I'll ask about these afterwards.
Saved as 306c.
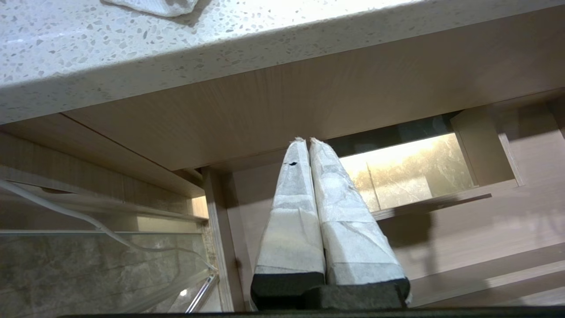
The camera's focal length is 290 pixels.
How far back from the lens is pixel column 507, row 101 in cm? 65.0 cm
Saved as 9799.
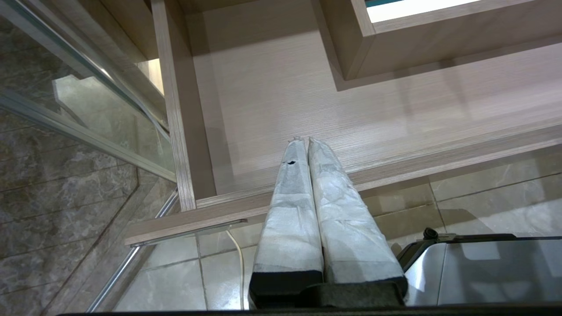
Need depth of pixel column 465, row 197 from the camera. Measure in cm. 68.3 cm
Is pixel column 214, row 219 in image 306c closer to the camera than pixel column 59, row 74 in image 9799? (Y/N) N
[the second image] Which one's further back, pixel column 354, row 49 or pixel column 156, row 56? Pixel column 156, row 56
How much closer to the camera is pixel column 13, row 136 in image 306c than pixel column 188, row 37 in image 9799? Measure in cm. 21.9 cm
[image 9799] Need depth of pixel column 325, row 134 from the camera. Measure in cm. 46.2 cm
